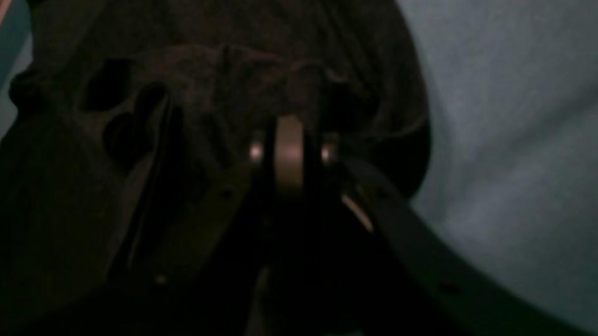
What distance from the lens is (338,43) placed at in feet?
0.466

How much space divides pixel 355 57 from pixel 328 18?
0.081 feet

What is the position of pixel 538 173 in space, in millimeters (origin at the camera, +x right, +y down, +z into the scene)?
(69, 2, 99)

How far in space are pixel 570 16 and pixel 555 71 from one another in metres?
0.017

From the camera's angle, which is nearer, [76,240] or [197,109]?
[197,109]

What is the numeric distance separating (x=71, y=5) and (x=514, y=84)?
35.8cm

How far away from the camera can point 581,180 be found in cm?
9.3

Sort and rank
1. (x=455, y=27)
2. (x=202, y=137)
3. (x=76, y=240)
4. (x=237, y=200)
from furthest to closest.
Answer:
(x=76, y=240) → (x=202, y=137) → (x=455, y=27) → (x=237, y=200)

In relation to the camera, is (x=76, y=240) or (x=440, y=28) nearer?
(x=440, y=28)

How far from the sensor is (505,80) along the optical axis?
0.349ft

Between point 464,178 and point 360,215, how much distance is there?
0.157 ft

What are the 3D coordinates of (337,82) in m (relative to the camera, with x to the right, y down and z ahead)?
(0.014, -0.031, 0.125)

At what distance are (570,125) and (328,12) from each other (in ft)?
0.320

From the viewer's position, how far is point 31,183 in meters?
0.310

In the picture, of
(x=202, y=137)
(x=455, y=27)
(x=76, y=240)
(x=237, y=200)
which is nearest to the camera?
(x=237, y=200)

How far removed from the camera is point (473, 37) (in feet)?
0.372

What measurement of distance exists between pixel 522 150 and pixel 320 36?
8.9 cm

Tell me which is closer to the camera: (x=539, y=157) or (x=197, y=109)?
(x=539, y=157)

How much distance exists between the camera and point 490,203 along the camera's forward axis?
105mm

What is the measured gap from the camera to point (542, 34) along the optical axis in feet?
0.335

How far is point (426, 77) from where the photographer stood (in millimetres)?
120

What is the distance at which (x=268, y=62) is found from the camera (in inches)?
6.16

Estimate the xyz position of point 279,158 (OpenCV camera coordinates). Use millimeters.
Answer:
(-5, -3, 97)
